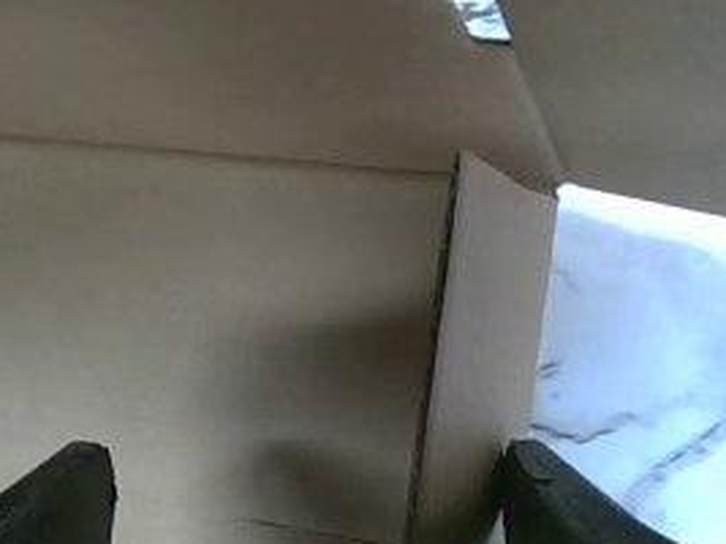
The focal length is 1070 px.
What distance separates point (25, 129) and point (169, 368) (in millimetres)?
50

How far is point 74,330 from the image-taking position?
0.199 m

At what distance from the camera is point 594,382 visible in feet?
0.585

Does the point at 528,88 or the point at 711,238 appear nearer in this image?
the point at 528,88

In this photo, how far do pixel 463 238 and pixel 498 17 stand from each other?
0.162ft

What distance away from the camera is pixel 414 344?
186 millimetres

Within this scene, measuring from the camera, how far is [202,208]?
19.4 centimetres

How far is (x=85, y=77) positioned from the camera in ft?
0.529

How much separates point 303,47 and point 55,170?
0.079m

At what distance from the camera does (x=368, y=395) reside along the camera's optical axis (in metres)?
0.188

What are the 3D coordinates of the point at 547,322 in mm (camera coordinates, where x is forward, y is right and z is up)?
(180, 31, -9)

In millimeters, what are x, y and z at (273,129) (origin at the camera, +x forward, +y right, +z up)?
(173, -14, 23)

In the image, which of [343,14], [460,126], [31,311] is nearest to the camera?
[343,14]

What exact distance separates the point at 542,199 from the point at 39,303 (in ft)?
0.311

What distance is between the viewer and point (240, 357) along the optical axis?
193mm

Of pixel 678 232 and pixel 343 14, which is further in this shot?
pixel 678 232

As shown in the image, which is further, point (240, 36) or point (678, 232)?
point (678, 232)

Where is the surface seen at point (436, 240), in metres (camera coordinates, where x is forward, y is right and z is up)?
(0.185, 0.013, 0.005)

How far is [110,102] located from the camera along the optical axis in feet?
0.564

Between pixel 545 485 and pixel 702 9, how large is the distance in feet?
0.176

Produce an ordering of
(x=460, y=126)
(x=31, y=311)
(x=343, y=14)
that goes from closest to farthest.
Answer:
(x=343, y=14), (x=460, y=126), (x=31, y=311)

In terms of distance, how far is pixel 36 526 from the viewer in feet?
0.363
